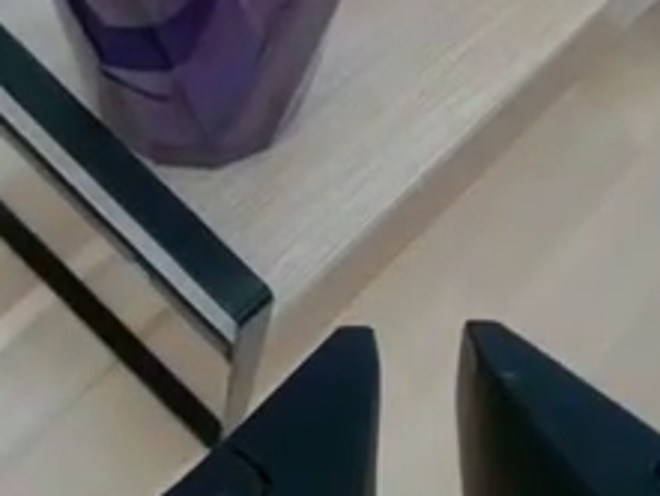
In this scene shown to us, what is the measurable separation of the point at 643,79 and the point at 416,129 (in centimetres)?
24.6

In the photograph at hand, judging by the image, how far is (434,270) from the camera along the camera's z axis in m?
0.427

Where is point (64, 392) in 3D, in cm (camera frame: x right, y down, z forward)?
(-10.6, 5.7, 38.6)

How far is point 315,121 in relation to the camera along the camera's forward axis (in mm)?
278

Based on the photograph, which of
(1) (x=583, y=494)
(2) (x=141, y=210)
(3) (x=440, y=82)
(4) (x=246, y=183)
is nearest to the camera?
(1) (x=583, y=494)

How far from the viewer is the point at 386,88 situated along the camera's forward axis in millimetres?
285

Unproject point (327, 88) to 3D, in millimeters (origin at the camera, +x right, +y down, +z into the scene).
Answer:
(-1, -47, 282)

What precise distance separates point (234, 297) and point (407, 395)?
197 mm

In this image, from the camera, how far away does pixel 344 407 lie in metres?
0.083

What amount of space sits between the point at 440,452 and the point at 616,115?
0.191m

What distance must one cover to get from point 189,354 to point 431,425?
0.339 feet

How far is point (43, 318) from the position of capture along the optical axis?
1.303 ft

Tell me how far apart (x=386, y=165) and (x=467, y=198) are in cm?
17.4

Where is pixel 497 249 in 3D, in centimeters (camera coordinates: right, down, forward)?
(7.5, 0.0, 43.5)

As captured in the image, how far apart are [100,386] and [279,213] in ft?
0.527

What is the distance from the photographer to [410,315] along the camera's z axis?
1.371 feet

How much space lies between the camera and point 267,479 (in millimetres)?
70

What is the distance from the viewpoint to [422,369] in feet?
1.342

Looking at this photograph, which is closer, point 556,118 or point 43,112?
point 43,112

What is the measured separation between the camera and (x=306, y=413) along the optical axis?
0.081 meters

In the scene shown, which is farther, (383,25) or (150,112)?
(383,25)

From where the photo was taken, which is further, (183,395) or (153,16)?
(183,395)

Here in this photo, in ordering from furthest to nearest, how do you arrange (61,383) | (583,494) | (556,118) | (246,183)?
1. (556,118)
2. (61,383)
3. (246,183)
4. (583,494)
